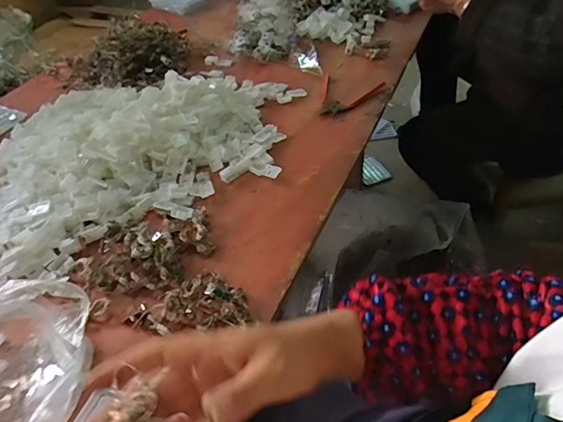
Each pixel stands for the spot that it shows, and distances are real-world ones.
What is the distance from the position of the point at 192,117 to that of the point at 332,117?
0.766 ft

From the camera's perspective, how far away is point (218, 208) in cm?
62.2

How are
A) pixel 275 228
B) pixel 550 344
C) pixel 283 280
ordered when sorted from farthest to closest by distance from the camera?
pixel 275 228, pixel 283 280, pixel 550 344

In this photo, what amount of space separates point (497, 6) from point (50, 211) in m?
0.82

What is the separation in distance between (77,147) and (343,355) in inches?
20.38

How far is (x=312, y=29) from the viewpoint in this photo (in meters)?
0.96

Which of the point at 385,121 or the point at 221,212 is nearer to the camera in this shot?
the point at 221,212

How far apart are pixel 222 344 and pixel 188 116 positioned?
48.0cm

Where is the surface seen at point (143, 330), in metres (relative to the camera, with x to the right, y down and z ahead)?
(-0.154, 0.133, 0.502)

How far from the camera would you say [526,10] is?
0.76 metres

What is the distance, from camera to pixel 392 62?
901 mm

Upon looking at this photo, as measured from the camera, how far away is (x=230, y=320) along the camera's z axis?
1.595ft

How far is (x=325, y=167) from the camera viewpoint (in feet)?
2.19

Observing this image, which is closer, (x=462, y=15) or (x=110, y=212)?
(x=110, y=212)

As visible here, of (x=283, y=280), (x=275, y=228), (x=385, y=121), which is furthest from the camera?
(x=385, y=121)

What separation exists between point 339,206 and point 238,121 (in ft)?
2.13

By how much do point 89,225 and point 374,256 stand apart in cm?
56.1

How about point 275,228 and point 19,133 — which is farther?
point 19,133

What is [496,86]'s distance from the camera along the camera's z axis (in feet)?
2.92

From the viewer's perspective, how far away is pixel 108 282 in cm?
55.3

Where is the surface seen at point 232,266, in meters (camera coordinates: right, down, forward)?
(-0.060, 0.068, 0.548)

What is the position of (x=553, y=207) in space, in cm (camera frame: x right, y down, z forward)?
(79.6, -0.9, 124.7)

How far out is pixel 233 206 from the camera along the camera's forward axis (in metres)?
0.62
